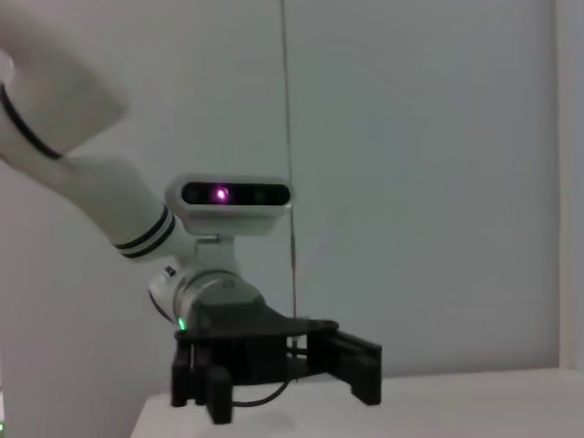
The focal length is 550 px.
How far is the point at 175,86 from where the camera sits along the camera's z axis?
2.376 feet

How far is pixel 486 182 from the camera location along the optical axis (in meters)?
0.78

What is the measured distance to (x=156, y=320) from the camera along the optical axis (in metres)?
0.73

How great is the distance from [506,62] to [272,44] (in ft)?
1.07

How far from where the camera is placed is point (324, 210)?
757mm

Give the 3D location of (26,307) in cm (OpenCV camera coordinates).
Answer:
(-34.7, 11.0, 71.2)

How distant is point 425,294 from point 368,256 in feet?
0.33

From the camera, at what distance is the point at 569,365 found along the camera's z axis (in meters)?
0.80

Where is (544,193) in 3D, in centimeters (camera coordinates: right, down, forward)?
(35.0, -3.8, 79.2)

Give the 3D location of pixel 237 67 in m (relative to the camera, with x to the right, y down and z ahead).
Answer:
(-0.080, -0.203, 0.733)

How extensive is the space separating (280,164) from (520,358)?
445mm

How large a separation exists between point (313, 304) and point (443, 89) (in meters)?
0.35

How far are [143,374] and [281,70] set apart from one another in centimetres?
44.3

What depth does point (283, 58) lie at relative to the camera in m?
0.74

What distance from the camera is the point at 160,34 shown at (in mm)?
719

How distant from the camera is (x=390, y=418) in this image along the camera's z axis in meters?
0.64

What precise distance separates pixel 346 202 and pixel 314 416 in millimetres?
282

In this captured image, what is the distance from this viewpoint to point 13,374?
71.4 cm
